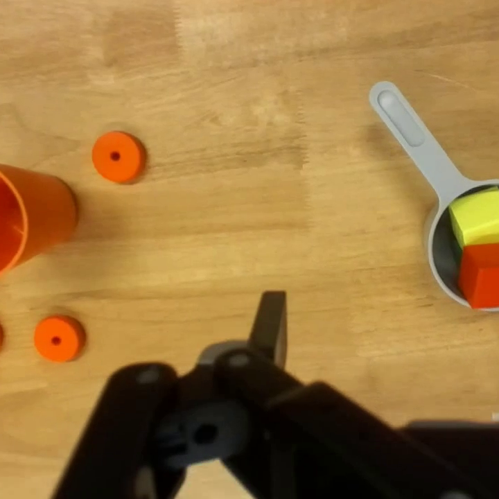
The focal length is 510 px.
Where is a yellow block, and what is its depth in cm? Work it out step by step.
Pixel: (482, 219)
Edges: (477, 191), (487, 243)
Apparent span = sqrt((487 - 477)**2 + (243 - 191)**2) = 53 px
Real span ~ 3.5 cm
Depth = focal length * real span / apparent span = 510 * 3.5 / 53 = 33.7 cm
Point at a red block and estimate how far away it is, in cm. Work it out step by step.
Pixel: (495, 267)
Edges: (493, 243), (493, 307)
Apparent span = 307 - 243 = 64 px
Real span ~ 4.1 cm
Depth = focal length * real span / apparent span = 510 * 4.1 / 64 = 32.7 cm
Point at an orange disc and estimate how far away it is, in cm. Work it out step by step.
Pixel: (119, 151)
Edges: (94, 144), (143, 169)
Apparent span = sqrt((143 - 94)**2 + (169 - 144)**2) = 55 px
Real span ~ 3.9 cm
Depth = focal length * real span / apparent span = 510 * 3.9 / 55 = 36.2 cm
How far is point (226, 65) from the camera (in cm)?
36.8
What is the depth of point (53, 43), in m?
0.37
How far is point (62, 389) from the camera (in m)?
0.41
